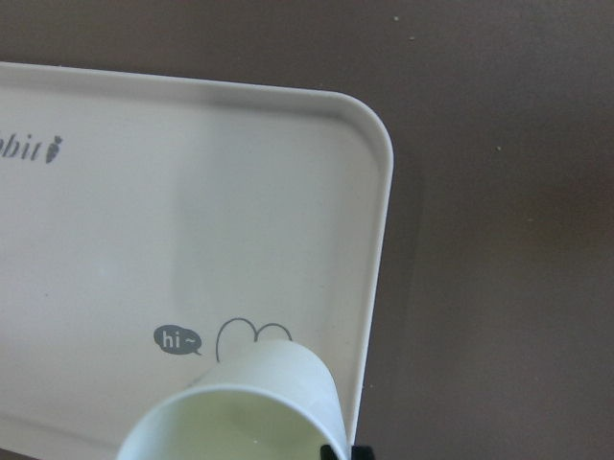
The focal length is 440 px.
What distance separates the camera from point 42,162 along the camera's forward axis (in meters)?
0.262

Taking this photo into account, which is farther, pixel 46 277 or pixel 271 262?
pixel 46 277

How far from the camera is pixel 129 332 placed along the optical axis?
25.4cm

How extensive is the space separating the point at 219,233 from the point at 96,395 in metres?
0.122

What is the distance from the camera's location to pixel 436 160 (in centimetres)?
22.2

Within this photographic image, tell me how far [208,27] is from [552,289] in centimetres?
22.4

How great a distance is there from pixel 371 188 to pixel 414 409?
0.115 meters

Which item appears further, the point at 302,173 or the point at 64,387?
the point at 64,387

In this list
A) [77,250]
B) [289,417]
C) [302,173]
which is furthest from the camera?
[77,250]

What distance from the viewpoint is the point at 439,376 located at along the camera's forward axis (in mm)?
224

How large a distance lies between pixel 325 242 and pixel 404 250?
0.040m

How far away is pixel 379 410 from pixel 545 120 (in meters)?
0.166

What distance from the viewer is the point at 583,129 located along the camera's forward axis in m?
0.210

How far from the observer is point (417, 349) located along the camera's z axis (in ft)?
0.740

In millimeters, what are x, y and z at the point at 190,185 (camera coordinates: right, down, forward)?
(-65, -24, 246)

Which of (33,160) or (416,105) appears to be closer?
(416,105)

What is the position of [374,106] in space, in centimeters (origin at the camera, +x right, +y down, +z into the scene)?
(3.4, -6.2, 22.7)

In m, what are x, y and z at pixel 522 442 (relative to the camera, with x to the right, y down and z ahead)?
(0.105, 0.105, 0.218)

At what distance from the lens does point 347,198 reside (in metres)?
0.229

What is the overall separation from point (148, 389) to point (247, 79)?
18.3cm

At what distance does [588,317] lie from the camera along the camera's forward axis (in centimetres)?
21.1

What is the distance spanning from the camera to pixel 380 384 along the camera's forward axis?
0.230 m

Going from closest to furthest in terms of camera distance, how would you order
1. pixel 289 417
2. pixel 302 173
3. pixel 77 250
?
pixel 289 417, pixel 302 173, pixel 77 250
